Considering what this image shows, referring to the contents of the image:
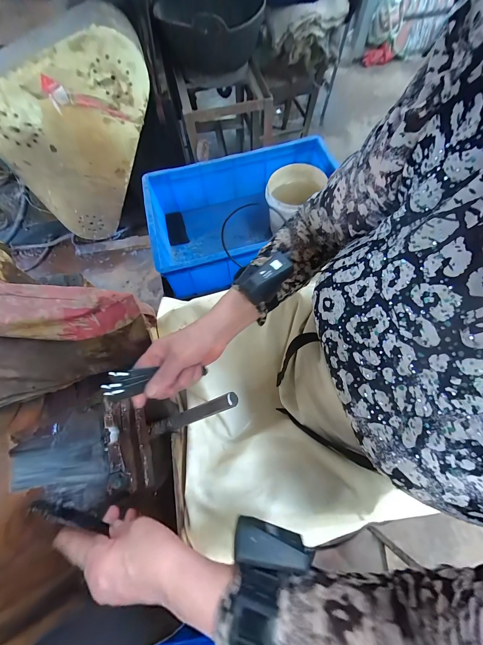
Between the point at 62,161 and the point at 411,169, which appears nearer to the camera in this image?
the point at 411,169

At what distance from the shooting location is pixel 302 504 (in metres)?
0.334

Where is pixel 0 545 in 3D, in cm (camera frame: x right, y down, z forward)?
(-30.3, 28.0, 32.3)

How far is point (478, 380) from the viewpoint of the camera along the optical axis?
0.165 meters

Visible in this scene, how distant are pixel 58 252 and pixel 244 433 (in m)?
1.683

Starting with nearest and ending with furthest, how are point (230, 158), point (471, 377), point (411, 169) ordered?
point (471, 377) < point (411, 169) < point (230, 158)

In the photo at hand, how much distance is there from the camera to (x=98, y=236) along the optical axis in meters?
1.385

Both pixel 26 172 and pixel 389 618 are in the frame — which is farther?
pixel 26 172

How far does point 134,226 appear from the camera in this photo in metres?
1.520

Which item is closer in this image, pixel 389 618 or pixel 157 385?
pixel 389 618

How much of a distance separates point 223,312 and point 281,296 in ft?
0.290

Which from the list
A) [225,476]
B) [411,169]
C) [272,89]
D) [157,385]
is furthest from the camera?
[272,89]

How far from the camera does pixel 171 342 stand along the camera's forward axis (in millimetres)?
307

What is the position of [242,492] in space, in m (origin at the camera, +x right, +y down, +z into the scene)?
(0.002, 0.232, 0.351)

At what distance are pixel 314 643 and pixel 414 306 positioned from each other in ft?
0.878

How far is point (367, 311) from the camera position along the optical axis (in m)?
0.223

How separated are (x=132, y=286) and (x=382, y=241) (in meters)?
1.513

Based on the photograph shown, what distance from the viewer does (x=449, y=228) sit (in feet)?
0.569

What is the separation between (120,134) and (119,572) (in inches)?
48.98

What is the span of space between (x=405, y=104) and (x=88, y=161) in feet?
3.930

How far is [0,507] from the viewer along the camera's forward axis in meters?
0.333

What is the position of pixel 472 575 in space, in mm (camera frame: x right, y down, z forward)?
(171, 187, 191)

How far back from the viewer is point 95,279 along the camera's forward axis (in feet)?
4.881
